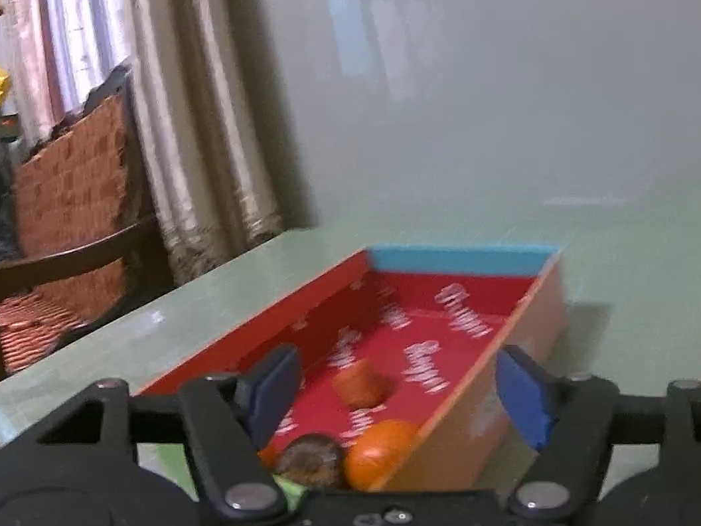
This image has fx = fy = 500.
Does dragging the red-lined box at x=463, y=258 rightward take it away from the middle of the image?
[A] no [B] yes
B

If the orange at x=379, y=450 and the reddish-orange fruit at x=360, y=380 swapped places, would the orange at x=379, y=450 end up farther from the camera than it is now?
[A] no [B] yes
B

